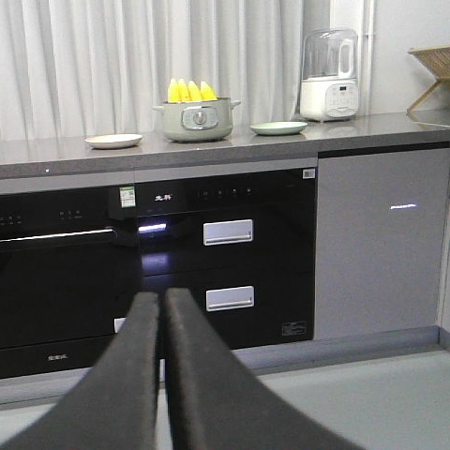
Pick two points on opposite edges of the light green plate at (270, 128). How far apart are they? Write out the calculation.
Real size ≈ 18.0 cm
Edges: (250, 128), (305, 128)
Size in pixels = 305 - 250 = 55 px
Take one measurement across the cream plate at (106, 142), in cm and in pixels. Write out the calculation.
Real size ≈ 18.0 cm
Edges: (85, 142), (140, 142)
Size in pixels = 140 - 85 = 55 px
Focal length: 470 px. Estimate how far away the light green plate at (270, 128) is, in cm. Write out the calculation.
Distance from the camera = focal length * real size / size in pixels = 470 * 18.0 / 55 = 153.8 cm
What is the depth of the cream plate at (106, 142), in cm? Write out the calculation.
Distance from the camera = focal length * real size / size in pixels = 470 * 18.0 / 55 = 153.8 cm
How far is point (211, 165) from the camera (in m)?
1.45
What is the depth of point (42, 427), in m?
0.07
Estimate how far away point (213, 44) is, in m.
1.94
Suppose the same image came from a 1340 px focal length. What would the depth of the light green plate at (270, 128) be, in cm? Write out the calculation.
Distance from the camera = focal length * real size / size in pixels = 1340 * 18.0 / 55 = 438.5 cm
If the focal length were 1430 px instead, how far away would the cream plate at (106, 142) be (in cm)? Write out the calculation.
Distance from the camera = focal length * real size / size in pixels = 1430 * 18.0 / 55 = 468.0 cm
